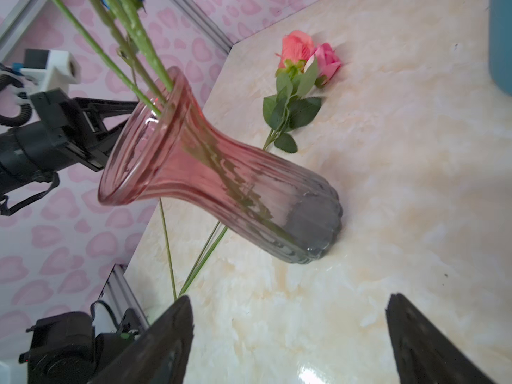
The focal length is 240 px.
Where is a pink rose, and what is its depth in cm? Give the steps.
Pixel: (324, 55)
Opposite edges: (315, 50), (332, 75)
Apparent size = sqrt((332 - 315)^2 + (75 - 50)^2) = 30 px
Physical size ≈ 4.5 cm
Depth = focal length * physical size / apparent size = 240 * 4.5 / 30 = 36.0 cm
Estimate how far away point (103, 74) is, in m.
0.619
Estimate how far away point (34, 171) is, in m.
0.268
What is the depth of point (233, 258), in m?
0.374
